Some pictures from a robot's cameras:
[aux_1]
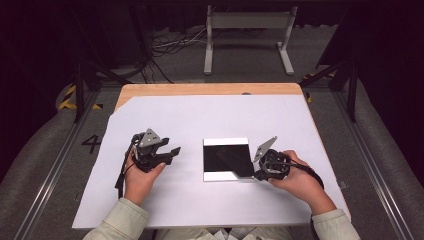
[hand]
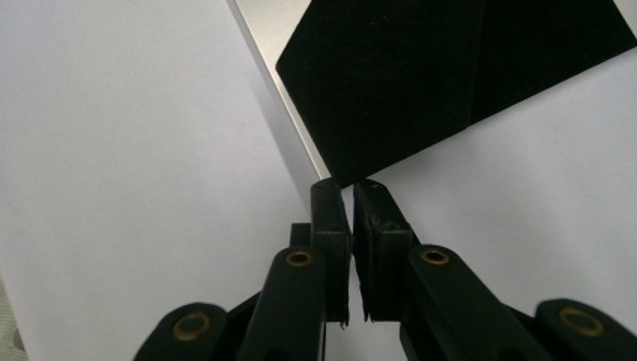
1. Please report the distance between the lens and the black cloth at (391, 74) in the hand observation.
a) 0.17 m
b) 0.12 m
b
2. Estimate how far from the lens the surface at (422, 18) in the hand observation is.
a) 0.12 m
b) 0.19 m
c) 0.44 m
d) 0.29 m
a
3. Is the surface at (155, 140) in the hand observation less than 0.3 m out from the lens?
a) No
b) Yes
b
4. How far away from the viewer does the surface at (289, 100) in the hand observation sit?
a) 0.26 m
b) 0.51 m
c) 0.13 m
c
